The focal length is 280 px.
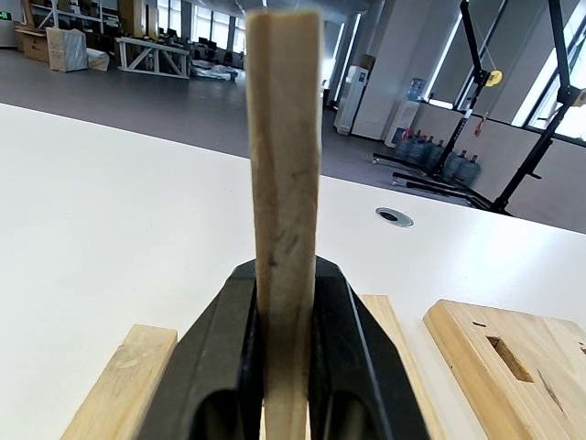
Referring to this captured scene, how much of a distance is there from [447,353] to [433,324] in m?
0.025

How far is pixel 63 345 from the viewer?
15.1 cm

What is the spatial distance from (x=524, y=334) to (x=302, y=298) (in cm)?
23.6

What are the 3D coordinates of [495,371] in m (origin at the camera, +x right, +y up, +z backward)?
(0.128, -0.083, -0.175)

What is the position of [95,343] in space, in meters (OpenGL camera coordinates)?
(-0.110, -0.058, -0.156)

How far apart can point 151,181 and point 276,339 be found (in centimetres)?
31.0

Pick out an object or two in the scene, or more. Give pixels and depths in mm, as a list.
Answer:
- crossbar (283,202): 60 mm

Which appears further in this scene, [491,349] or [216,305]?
[491,349]

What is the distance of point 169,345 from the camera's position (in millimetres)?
153

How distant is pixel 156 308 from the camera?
18.5 cm

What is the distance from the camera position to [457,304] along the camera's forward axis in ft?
0.746

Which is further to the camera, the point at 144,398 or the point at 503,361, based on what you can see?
the point at 503,361

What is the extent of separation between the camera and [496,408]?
6.43 inches

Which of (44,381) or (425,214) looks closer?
(44,381)

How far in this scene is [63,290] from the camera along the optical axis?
7.13 inches

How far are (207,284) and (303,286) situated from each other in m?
0.163

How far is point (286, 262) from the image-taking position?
0.062m

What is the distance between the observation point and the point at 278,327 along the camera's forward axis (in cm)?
6.5
